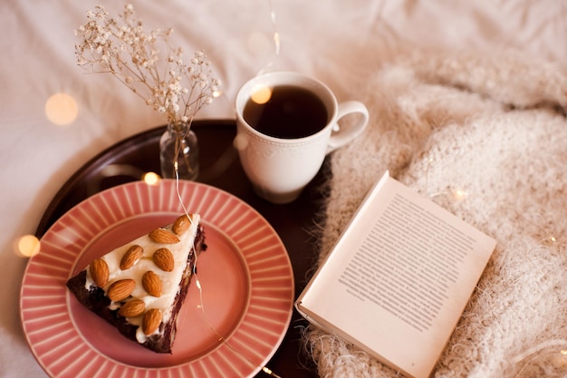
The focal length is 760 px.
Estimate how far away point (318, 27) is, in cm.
86.5
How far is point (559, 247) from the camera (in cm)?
64.2
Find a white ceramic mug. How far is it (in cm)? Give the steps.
Pixel: (292, 153)
Edges: (250, 180), (334, 96)
Span in the image = sqrt((334 - 250)^2 + (180 - 96)^2) = 119 px
Actual span ≈ 10.1 cm
Distance from the camera = focal length * actual span / span in the image = 760 * 10.1 / 119 = 64.5 cm
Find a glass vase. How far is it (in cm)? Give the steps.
Pixel: (179, 152)
Edges: (177, 123), (181, 179)
Span in the image = sqrt((181 - 177)^2 + (179 - 123)^2) = 56 px
Actual span ≈ 5.0 cm
Distance from the camera = focal length * actual span / span in the image = 760 * 5.0 / 56 = 67.9 cm
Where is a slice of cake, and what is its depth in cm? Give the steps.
Pixel: (143, 283)
Edges: (107, 319), (201, 225)
Span in the image = sqrt((201 - 107)^2 + (319 - 225)^2) = 133 px
Actual span ≈ 10.1 cm
Distance from the camera = focal length * actual span / span in the image = 760 * 10.1 / 133 = 57.7 cm
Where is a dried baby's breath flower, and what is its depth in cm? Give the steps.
Pixel: (147, 63)
Edges: (80, 26), (210, 102)
Span in the image = sqrt((210 - 80)^2 + (102 - 26)^2) = 151 px
Actual span ≈ 12.3 cm
Distance from the camera = focal length * actual span / span in the image = 760 * 12.3 / 151 = 61.9 cm
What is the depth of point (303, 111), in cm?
65.9
